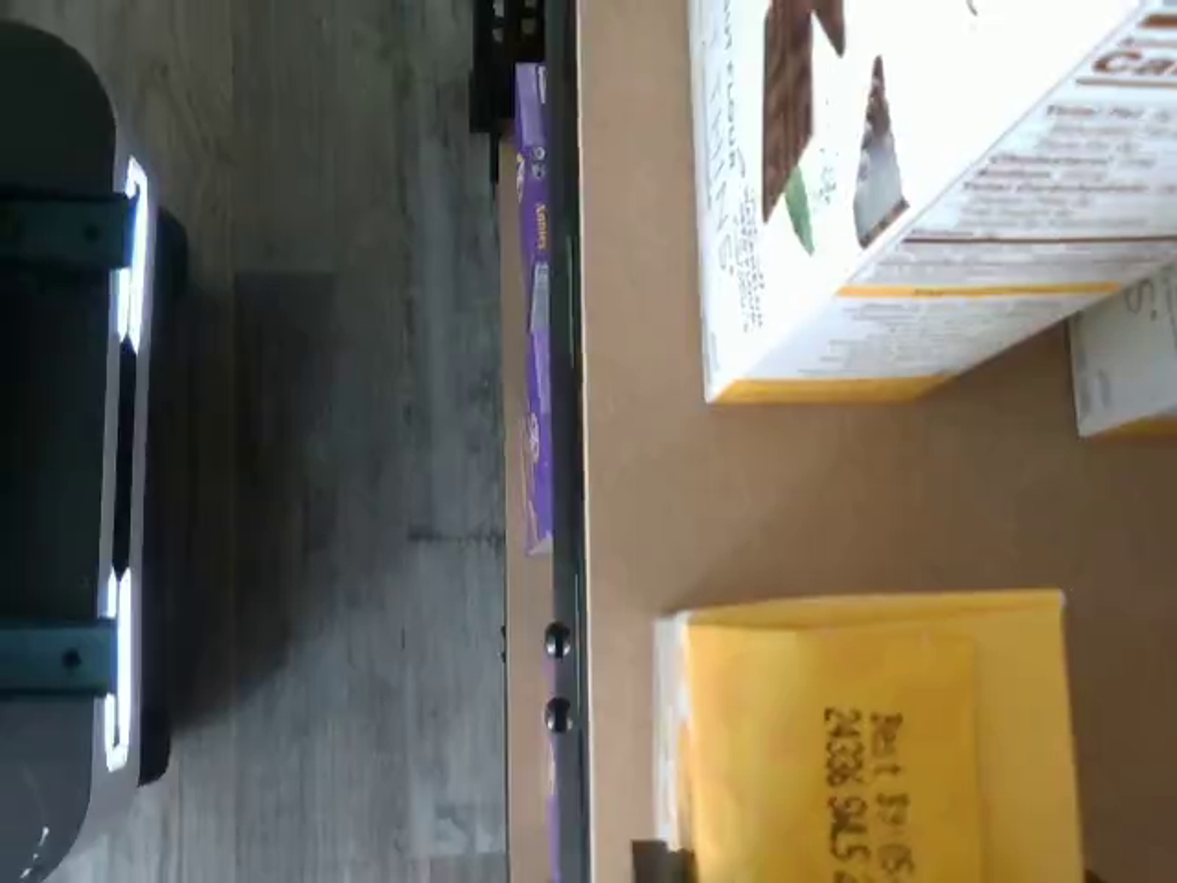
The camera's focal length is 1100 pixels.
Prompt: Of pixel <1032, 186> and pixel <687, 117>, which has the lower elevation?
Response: pixel <687, 117>

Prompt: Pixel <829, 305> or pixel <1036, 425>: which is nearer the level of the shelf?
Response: pixel <1036, 425>

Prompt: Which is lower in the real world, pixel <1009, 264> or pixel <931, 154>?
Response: pixel <1009, 264>

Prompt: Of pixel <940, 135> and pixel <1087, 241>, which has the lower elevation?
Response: pixel <1087, 241>

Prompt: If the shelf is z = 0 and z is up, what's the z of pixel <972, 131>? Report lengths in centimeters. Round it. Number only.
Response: 15

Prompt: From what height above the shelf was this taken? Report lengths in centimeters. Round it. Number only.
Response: 26

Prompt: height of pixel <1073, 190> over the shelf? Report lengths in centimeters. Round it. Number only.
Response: 14

